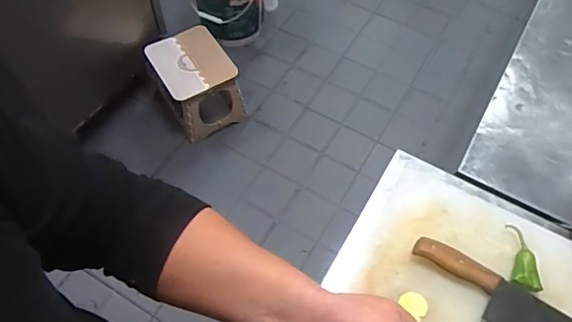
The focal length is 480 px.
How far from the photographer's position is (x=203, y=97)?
1597 millimetres

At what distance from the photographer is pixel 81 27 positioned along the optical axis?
5.216 ft

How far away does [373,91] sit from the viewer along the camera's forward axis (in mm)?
1949

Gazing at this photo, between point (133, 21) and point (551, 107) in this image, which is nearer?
point (551, 107)

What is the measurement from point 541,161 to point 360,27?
148.4 cm

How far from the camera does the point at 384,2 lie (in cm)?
229.4

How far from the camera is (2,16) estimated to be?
149.3 cm

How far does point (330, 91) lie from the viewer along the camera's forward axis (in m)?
1.926

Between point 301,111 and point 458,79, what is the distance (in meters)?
0.635

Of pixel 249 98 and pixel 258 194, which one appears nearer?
pixel 258 194

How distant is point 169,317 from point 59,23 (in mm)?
999

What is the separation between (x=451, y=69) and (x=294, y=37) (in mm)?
659

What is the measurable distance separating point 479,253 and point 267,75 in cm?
136.0

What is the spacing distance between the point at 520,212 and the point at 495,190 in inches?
1.97

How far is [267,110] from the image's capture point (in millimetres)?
1842

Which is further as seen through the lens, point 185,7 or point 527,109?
point 185,7

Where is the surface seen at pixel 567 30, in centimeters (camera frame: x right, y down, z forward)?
(55.2, -25.5, 94.3)

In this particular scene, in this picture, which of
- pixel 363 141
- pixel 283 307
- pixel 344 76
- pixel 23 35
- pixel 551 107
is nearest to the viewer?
pixel 283 307

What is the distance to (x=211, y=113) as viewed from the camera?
1.684 meters

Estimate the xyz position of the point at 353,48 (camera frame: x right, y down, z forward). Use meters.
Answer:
(0.288, -0.477, 2.048)

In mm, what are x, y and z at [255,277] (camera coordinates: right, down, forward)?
(-24, 93, 385)

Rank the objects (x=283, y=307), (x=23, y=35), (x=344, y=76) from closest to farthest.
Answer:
(x=283, y=307) → (x=23, y=35) → (x=344, y=76)

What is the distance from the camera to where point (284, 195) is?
5.467 ft
